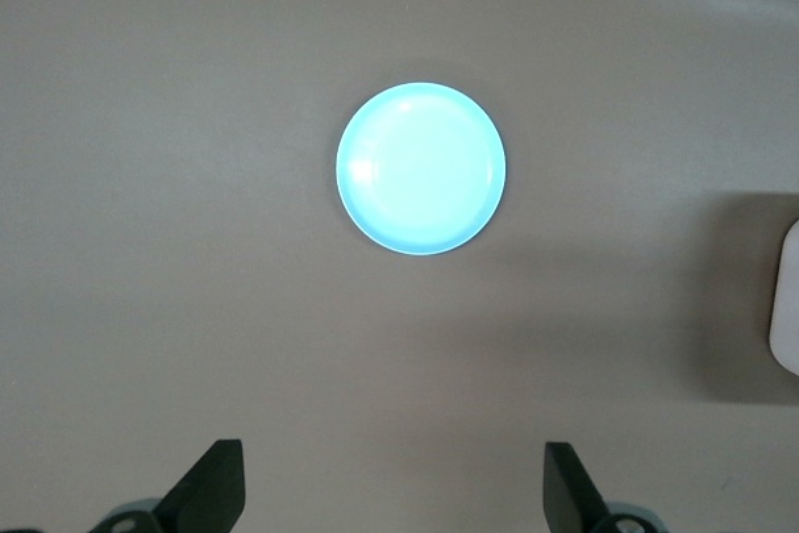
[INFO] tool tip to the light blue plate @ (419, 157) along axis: 419 mm
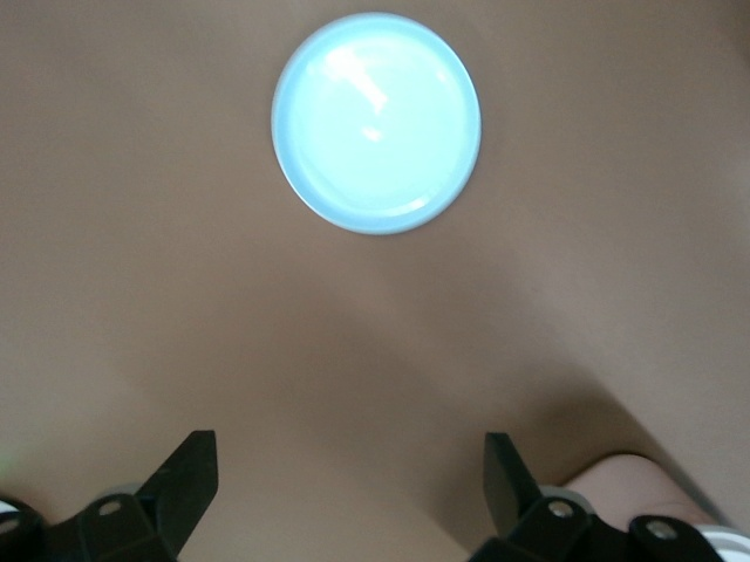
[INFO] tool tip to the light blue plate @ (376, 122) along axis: 268 mm
